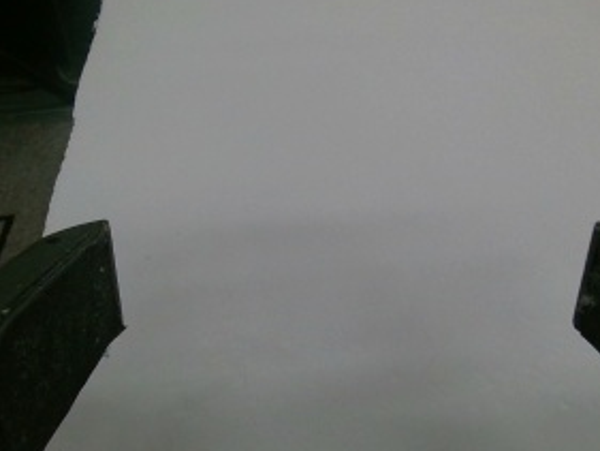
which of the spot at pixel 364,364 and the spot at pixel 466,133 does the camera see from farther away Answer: The spot at pixel 466,133.
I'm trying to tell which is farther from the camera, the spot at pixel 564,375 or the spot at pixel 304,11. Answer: The spot at pixel 304,11.
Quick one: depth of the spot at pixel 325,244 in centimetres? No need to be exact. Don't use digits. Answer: Seventeen centimetres.
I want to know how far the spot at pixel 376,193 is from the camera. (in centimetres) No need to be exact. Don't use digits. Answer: Eighteen centimetres.
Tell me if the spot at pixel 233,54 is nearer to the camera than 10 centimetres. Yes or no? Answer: No.
